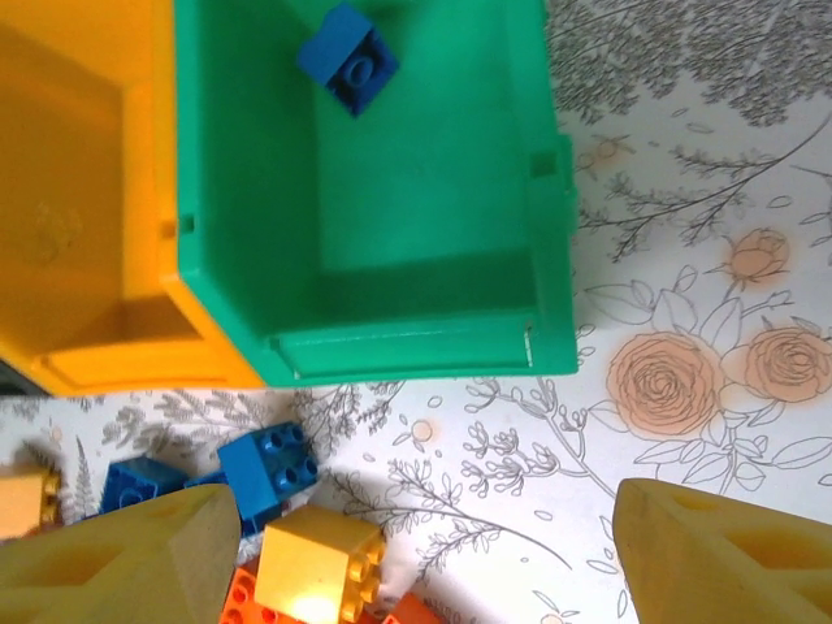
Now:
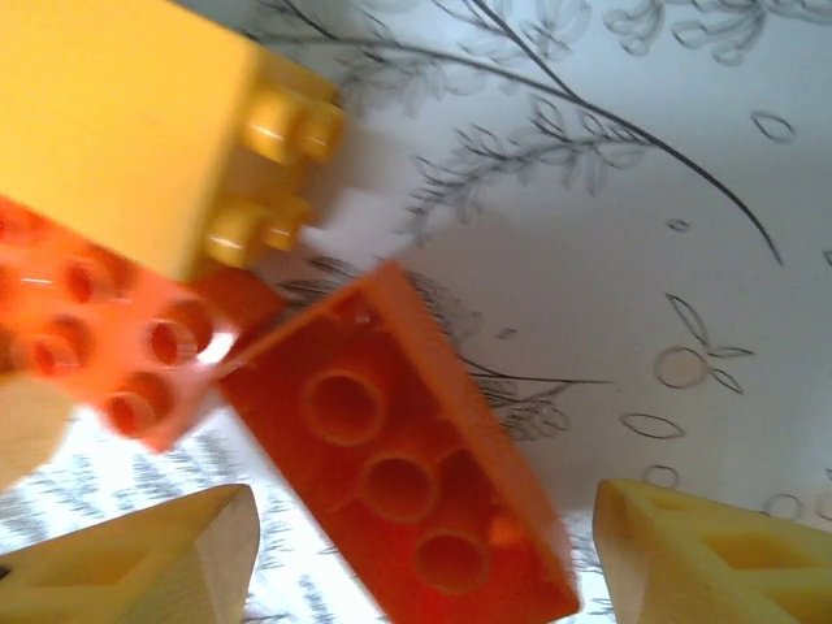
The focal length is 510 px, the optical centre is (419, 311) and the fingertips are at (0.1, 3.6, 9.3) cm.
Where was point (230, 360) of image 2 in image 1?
out of view
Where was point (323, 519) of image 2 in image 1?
out of view
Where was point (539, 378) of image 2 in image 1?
out of view
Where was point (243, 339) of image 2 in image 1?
out of view
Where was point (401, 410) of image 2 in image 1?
out of view
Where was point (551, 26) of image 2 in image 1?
[450, 493]
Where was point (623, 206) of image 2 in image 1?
[500, 555]
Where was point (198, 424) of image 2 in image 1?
out of view
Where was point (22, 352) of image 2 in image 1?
out of view
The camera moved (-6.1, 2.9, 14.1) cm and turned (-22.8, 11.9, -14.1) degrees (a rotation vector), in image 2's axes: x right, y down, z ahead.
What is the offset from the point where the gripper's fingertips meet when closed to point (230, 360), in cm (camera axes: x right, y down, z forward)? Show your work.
In image 1: out of view, so can't triangulate
Depth ≈ 8.4 cm
Right of the camera = (x - centre x) · depth / focal length = (230 - 419) · 8.4 / 510 = -3.1 cm
Down from the camera = (y - centre y) · depth / focal length = (360 - 311) · 8.4 / 510 = 0.8 cm
Offset = (right, down, depth) - fingertips = (-3.1, 0.8, 8.4) - (0.1, 3.6, 9.3) = (-3.2, -2.8, -0.9) cm
Is that point where the fingertips would close? no
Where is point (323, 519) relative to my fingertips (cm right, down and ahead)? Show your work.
In image 1: out of view, so can't triangulate
Depth ≈ 9.0 cm
Right of the camera = (x - centre x) · depth / focal length = (323 - 419) · 9.0 / 510 = -1.7 cm
Down from the camera = (y - centre y) · depth / focal length = (519 - 311) · 9.0 / 510 = 3.7 cm
Offset = (right, down, depth) - fingertips = (-1.7, 3.7, 9.0) - (0.1, 3.6, 9.3) = (-1.8, 0.1, -0.3) cm
Is that point where the fingertips would close? yes
